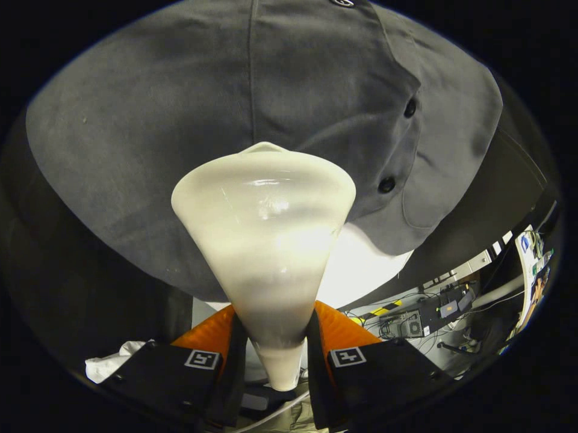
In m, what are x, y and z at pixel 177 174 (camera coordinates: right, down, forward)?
(-0.068, -0.031, 0.106)

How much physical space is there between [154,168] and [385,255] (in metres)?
0.29

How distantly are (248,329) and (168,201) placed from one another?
109mm

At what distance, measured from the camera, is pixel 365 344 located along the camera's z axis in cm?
7.1

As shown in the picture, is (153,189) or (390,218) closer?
(153,189)

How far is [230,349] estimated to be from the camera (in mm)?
70

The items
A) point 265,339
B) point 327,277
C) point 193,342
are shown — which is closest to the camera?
point 193,342

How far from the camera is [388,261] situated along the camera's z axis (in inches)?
10.53

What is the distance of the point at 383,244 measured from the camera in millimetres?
227

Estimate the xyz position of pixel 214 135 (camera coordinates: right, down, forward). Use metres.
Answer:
(-0.041, -0.054, 0.097)

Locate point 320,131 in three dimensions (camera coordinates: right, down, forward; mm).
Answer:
(20, -61, 111)

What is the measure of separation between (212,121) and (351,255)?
0.729 feet

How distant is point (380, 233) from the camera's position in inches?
8.30

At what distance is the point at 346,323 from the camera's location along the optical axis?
9.5cm

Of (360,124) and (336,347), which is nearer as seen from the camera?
(336,347)

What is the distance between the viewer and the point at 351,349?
61 mm

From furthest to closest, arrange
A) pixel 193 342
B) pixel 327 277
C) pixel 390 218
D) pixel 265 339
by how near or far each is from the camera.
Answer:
pixel 327 277
pixel 390 218
pixel 265 339
pixel 193 342

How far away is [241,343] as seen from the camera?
0.259ft

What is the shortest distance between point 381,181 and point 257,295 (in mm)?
135

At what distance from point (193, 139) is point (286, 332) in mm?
138

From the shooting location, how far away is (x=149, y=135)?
84 millimetres

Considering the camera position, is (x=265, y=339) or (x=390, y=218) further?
(x=390, y=218)

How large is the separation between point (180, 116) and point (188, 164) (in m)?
0.04
